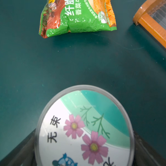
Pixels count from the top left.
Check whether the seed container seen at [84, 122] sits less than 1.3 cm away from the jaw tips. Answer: no
